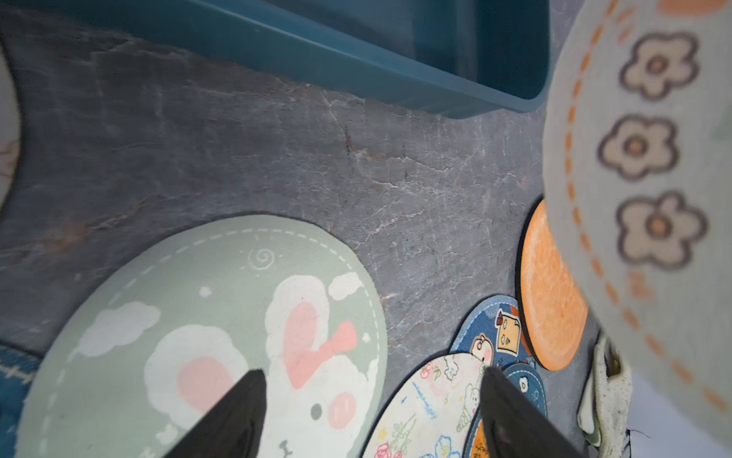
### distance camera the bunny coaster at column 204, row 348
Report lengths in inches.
5.7

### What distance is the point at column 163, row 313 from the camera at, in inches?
5.3

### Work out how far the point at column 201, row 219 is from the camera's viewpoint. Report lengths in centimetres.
14.6

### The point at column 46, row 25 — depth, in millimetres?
114

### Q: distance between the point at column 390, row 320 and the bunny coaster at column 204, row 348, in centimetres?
12.4

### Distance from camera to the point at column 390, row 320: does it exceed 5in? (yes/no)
Yes.

